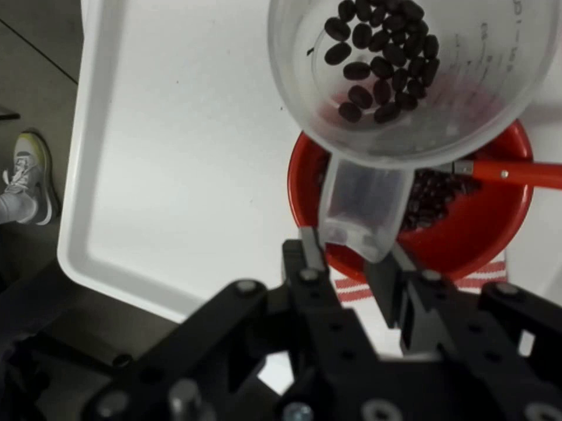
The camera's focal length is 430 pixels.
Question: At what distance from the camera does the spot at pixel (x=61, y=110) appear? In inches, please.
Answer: roughly 50.2 in

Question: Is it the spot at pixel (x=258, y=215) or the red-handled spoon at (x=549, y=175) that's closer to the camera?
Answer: the red-handled spoon at (x=549, y=175)

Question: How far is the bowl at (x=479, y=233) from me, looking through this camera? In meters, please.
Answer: roughly 0.342 m

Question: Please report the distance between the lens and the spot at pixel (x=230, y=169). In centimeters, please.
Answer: roughly 39.9 cm

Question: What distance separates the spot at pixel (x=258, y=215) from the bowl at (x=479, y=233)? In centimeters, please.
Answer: roughly 18.9 cm

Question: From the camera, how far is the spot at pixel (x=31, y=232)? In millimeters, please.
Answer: roughly 1432 mm

